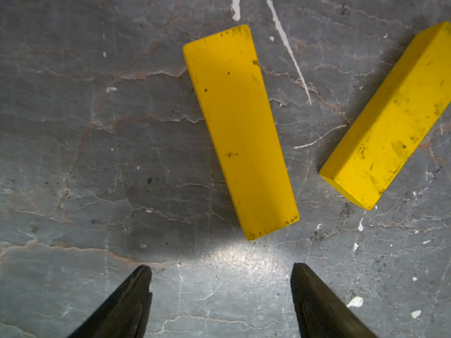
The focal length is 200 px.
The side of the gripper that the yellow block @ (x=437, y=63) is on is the right.
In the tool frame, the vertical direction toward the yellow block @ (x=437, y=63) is up.
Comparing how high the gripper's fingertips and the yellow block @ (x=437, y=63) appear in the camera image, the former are lower.
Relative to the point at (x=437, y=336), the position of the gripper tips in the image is higher.
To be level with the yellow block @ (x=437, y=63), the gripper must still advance 48 millimetres.
